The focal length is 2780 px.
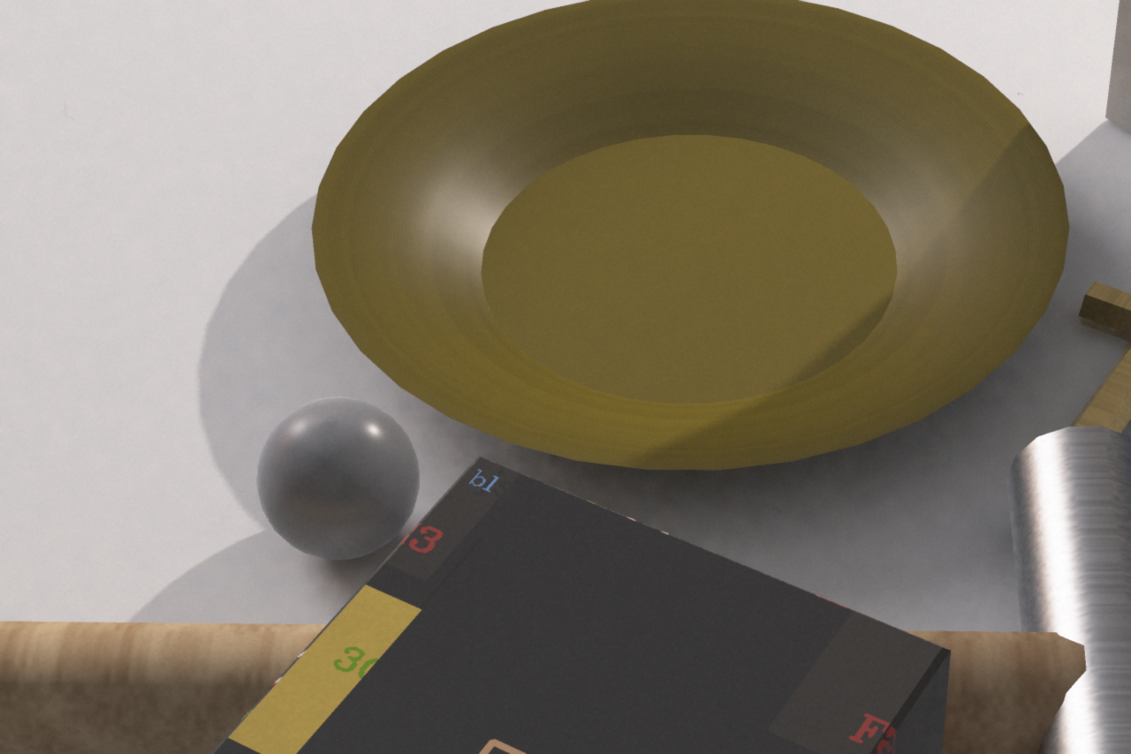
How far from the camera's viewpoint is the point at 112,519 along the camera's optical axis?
533mm

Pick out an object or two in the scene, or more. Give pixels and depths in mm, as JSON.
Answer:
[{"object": "ball", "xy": [337, 478], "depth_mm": 502}]

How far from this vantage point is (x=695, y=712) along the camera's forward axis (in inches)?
12.54

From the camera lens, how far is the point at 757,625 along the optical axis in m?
0.328

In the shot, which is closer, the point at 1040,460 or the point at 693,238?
the point at 1040,460

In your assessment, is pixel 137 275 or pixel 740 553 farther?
pixel 137 275

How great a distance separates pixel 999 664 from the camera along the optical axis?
0.465m

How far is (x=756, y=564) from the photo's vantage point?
0.518 m

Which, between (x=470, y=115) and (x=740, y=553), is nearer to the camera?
(x=740, y=553)

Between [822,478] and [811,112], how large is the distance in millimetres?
105

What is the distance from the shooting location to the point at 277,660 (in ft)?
1.545

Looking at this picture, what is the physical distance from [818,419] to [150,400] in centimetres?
13.5

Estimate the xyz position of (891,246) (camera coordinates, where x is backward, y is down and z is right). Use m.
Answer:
(-0.578, -0.027, 0.068)

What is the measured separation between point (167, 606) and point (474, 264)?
0.348 feet

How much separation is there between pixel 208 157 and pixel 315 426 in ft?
0.419

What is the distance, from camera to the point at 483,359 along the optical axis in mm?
548

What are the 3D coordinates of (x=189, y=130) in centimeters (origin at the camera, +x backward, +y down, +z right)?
(-62.3, -5.5, -8.4)

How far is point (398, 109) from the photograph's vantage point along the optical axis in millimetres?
597
